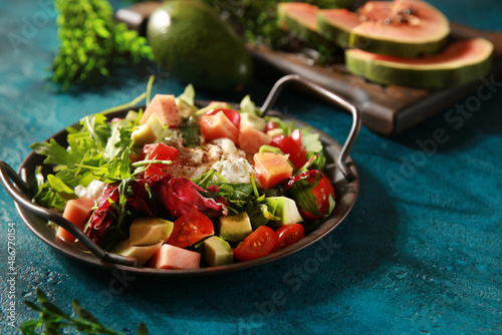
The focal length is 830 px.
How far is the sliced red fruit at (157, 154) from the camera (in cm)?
48.5
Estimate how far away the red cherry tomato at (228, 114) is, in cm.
53.8
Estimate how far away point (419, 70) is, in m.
0.635
